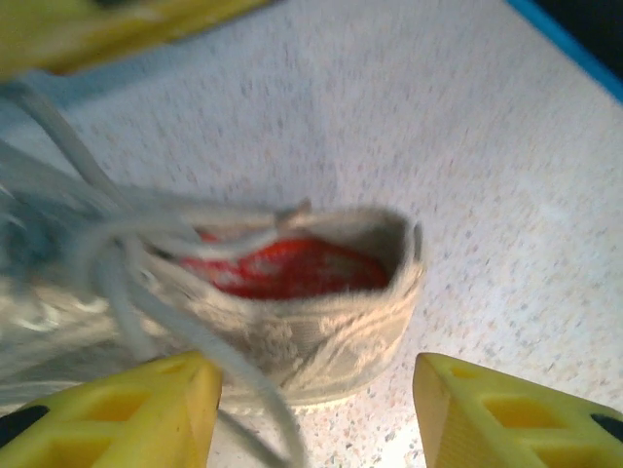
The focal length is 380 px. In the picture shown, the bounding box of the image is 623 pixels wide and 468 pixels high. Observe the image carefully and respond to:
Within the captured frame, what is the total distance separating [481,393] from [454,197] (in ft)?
0.710

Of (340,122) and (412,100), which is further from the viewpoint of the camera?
(412,100)

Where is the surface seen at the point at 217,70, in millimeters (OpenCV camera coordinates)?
(-60, -104, 242)

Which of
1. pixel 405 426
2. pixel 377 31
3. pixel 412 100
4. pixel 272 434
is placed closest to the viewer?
pixel 272 434

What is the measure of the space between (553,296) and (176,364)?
264 mm

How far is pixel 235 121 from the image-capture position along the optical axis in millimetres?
228

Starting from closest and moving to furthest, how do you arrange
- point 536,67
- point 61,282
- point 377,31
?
point 61,282 → point 377,31 → point 536,67

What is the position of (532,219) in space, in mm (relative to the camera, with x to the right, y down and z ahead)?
(169, -10, 287)

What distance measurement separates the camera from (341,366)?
0.125m

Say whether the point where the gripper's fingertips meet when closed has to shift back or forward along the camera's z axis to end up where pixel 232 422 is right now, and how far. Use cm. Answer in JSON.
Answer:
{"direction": "forward", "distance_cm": 6.4}

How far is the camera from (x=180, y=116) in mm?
217

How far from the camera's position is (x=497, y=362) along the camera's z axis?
0.218 metres

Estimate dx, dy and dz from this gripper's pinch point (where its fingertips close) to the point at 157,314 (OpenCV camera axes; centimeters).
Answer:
(-4.1, -1.4, 0.3)

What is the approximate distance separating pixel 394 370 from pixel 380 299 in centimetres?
9.6

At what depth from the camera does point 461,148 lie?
0.295 meters

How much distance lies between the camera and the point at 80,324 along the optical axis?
0.108 meters

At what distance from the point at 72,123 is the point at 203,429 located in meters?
0.177

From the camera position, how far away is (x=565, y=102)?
0.392 meters

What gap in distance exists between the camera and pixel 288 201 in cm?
21.7

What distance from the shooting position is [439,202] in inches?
10.22

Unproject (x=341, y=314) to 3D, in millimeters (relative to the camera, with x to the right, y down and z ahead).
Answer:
(9, 25, 115)

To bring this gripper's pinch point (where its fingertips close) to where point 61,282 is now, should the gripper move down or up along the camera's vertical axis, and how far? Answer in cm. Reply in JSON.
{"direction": "up", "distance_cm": 2.1}

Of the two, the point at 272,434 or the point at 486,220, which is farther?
the point at 486,220

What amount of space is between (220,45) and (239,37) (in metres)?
0.018

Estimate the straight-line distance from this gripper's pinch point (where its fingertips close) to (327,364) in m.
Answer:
0.031

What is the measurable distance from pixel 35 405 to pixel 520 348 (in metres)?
0.242

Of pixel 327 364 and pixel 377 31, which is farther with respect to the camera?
pixel 377 31
